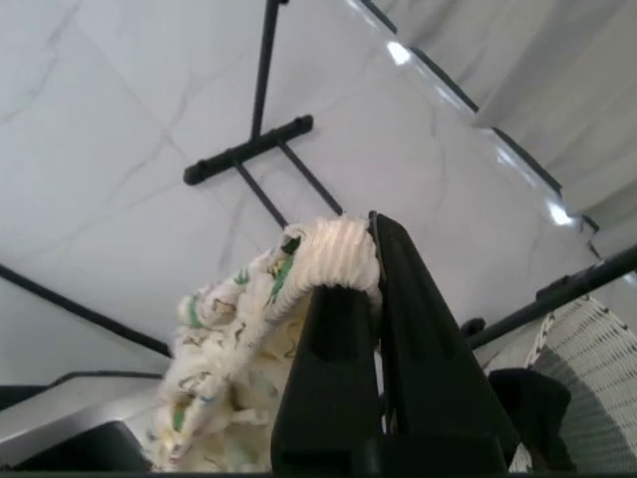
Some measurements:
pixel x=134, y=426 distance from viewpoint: 0.62 meters
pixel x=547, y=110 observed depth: 1.30 meters
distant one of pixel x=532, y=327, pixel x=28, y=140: pixel x=28, y=140
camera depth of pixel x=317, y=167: 1.22 meters
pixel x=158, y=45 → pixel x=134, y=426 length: 1.08 meters
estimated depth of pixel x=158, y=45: 1.27 meters
